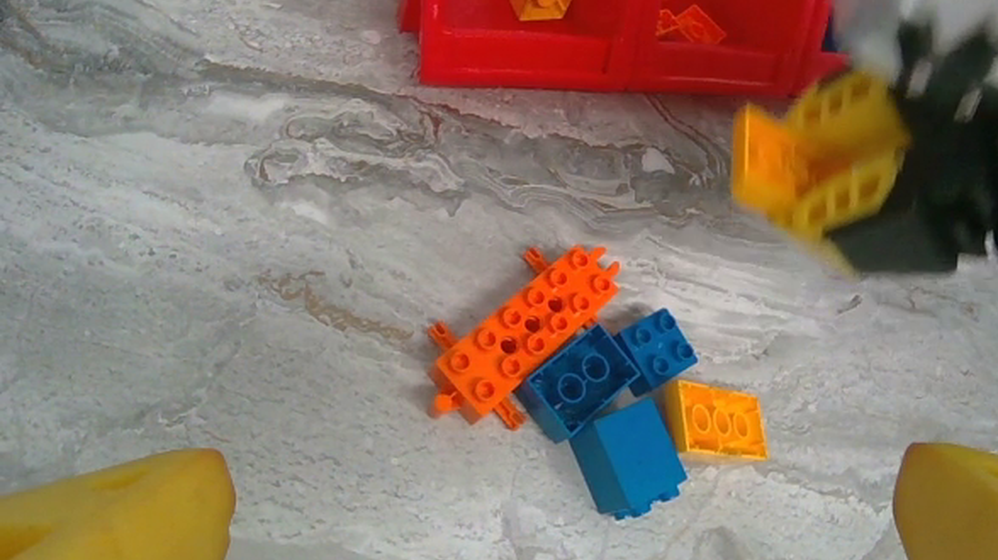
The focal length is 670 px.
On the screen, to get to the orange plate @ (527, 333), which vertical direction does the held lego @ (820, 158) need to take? down
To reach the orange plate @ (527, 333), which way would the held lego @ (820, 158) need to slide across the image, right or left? left
